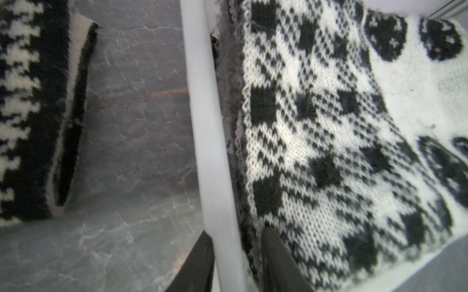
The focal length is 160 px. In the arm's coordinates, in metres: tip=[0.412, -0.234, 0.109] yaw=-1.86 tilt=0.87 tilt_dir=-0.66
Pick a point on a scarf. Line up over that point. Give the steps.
Scarf: at (329, 126)
Spot straight below the gripper: (200, 221)
Gap right in the picture ≈ 0.070 m
Gap up in the picture ≈ 0.069 m
Picture right, in the arm's axes = (cos(yaw), sin(yaw)) = (cos(-1.86), sin(-1.86)) = (-0.285, -0.958)
Picture up, in the arm's axes = (-sin(yaw), cos(yaw)) = (0.958, -0.285)
Move = gap right × picture right + gap up × picture up = 0.070 × (-0.285, -0.958) + 0.069 × (0.958, -0.285) = (0.046, -0.087) m
Goal = tip + move = (0.412, -0.234) + (0.046, -0.087) = (0.458, -0.321) m
Length of the move = √(0.046² + (-0.087)²) = 0.098 m
Lined up before the move (within 0.02 m)? 0.098 ≥ 0.02, so no
